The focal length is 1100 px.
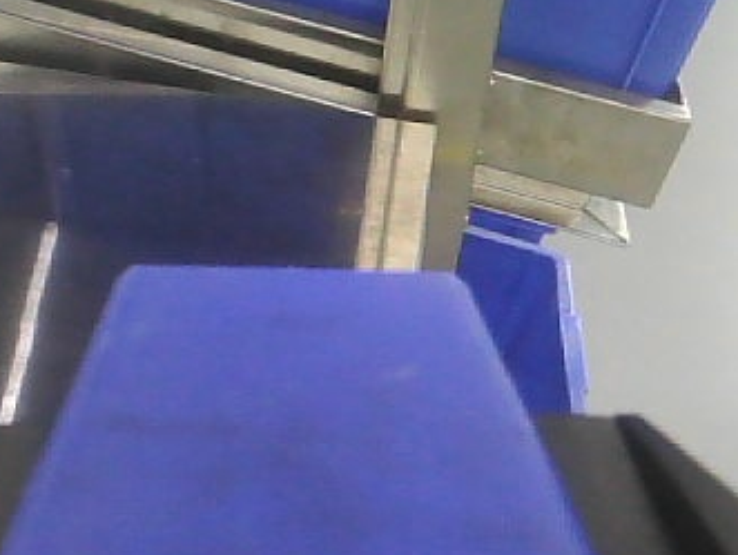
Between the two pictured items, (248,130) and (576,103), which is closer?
(248,130)

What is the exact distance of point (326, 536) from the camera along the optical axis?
0.077 meters

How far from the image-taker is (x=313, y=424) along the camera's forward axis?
90 mm

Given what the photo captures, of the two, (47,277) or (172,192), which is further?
(172,192)

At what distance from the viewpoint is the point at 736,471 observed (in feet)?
4.928

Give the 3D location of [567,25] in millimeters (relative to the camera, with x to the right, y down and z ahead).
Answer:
(123, -157, 685)

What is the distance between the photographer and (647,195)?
2.328ft

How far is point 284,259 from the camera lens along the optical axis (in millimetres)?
527

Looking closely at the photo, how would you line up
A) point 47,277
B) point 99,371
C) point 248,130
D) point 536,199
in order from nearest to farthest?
point 99,371 → point 47,277 → point 248,130 → point 536,199

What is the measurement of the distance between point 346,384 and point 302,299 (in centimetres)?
1.7

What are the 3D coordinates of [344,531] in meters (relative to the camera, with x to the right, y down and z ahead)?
(-0.002, 0.017, 0.078)

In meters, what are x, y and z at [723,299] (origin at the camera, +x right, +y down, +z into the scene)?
(0.557, 0.032, 1.800)

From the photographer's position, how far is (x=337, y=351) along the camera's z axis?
3.94 inches

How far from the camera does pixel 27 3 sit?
2.203 ft

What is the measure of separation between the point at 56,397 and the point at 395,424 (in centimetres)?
36.6

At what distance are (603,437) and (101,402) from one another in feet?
0.161

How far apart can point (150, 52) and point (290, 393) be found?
0.612 m

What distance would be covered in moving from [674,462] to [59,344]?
1.260ft

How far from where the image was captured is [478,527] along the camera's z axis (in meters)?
0.079

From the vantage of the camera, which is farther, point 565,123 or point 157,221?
point 565,123

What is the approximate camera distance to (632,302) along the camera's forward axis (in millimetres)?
1775

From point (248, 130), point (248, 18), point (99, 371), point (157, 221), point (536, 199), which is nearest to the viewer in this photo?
point (99, 371)
